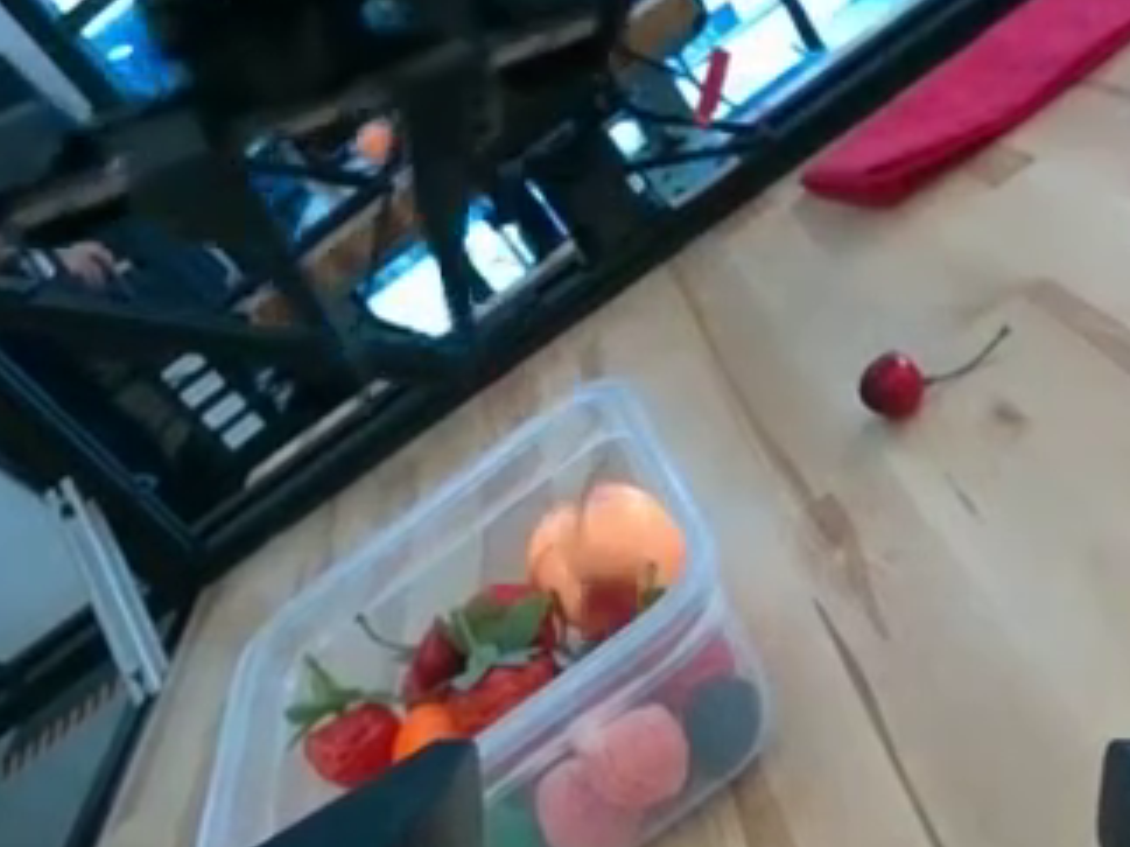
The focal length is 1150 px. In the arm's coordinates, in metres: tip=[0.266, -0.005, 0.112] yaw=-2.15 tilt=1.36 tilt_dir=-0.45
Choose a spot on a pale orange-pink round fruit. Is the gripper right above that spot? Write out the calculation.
Pale orange-pink round fruit: pixel (617, 526)
Where the gripper would land: below the picture
Error right in the picture ≈ -0.100 m
Error up in the picture ≈ 0.241 m
Picture right, in the arm's axes = (cos(yaw), sin(yaw)) = (cos(-2.15), sin(-2.15)) = (-0.547, -0.837)
Picture up, in the arm's axes = (-sin(yaw), cos(yaw)) = (0.837, -0.547)
Move = error right × picture right + error up × picture up = -0.100 × (-0.547, -0.837) + 0.241 × (0.837, -0.547) = (0.256, -0.048) m
Goal = tip + move = (0.266, -0.005) + (0.256, -0.048) = (0.522, -0.053) m
Length of the move = √(0.256² + (-0.048)²) = 0.260 m
Lined up (within 0.02 m)? 0.260 ≥ 0.02, so no
